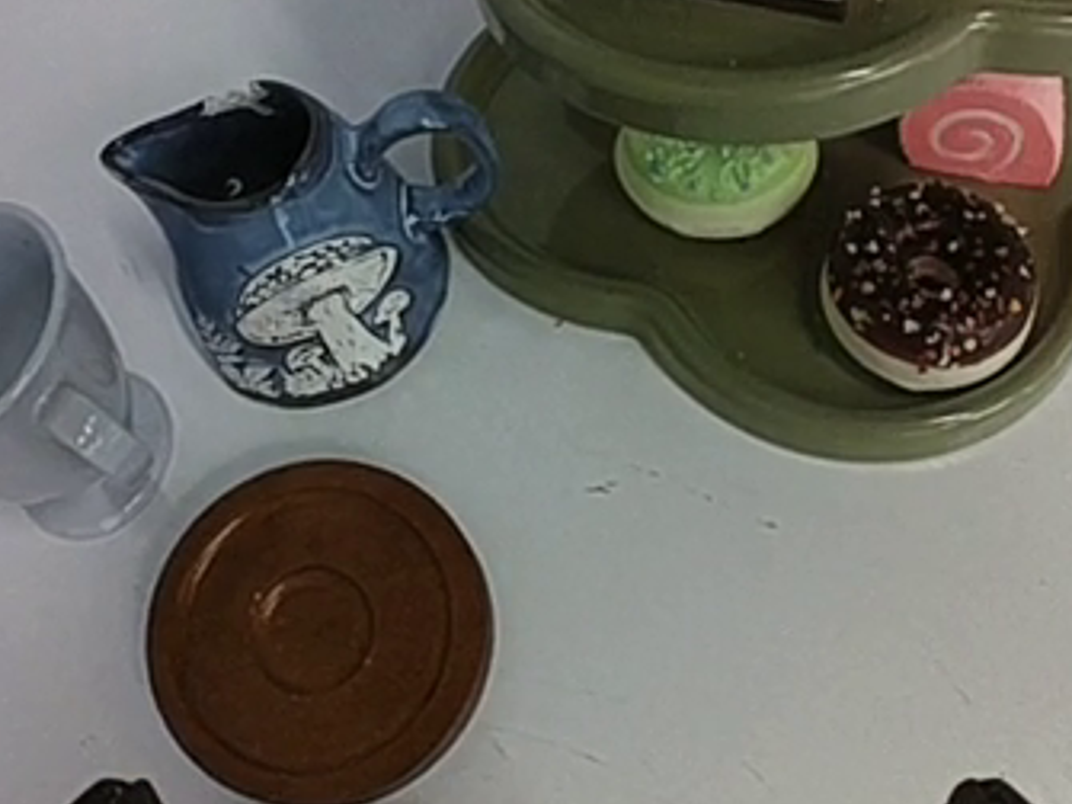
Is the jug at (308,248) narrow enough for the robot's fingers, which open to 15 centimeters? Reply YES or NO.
YES
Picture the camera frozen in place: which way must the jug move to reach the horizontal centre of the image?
Right
